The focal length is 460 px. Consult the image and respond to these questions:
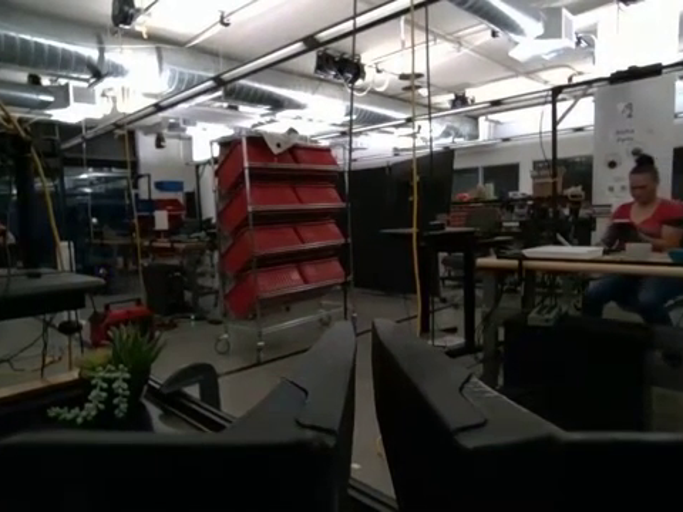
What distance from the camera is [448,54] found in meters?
4.910

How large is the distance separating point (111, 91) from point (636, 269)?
16.251 feet

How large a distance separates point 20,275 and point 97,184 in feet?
13.597

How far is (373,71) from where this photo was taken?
537.8cm

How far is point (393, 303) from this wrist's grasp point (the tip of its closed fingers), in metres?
4.232

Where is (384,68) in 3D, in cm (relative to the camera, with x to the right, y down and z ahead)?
(48.7, -212.7, 528.1)

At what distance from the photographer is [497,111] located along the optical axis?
5.225 m

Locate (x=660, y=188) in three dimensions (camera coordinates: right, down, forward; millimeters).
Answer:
(1865, -395, 2775)

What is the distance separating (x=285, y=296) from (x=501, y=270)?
5.781 feet

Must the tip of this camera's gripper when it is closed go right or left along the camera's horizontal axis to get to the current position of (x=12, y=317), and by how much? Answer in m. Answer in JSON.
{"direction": "left", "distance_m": 0.672}

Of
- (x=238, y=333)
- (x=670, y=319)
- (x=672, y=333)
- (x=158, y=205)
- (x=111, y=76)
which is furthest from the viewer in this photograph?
(x=158, y=205)

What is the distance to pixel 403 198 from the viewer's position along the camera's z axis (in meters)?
3.520

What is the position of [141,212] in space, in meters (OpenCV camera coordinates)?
(-2.158, -0.466, 4.867)

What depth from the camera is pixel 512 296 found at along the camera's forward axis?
2702mm

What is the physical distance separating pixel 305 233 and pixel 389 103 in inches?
102.15

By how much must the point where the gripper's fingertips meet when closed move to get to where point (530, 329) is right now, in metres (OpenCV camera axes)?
(0.904, 0.336, 2.164)

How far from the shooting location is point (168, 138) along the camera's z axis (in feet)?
16.752

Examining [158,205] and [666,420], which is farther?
[158,205]

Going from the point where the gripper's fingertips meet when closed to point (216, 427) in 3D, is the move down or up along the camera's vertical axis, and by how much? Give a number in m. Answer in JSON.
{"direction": "down", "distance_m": 0.199}

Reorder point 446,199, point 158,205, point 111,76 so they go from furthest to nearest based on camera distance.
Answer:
point 158,205
point 111,76
point 446,199

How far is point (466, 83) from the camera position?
545.7cm

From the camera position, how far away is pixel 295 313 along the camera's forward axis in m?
3.899

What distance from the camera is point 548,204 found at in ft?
9.482

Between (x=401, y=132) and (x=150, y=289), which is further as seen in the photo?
(x=401, y=132)

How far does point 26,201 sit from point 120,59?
376.7 centimetres

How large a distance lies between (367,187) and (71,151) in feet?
10.217

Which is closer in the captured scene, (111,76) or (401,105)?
(111,76)
